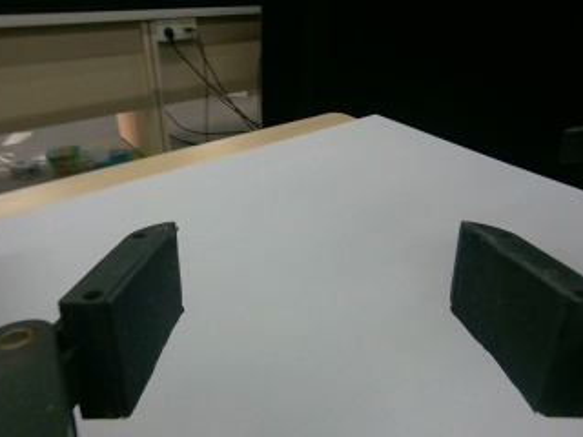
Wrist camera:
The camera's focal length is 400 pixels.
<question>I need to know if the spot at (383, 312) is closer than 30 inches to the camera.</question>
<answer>Yep.</answer>
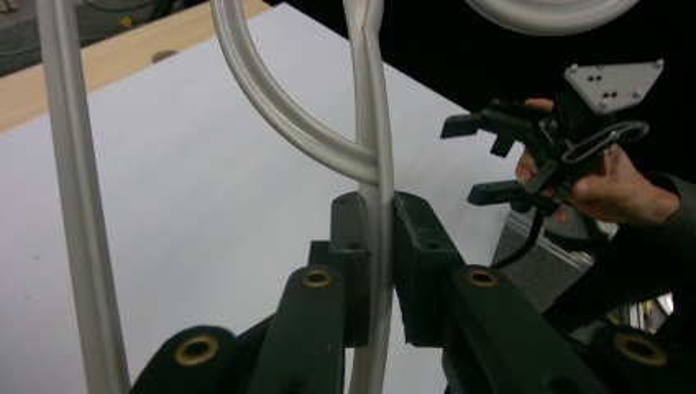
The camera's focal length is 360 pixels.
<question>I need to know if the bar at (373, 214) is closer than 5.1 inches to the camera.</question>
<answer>Yep.</answer>
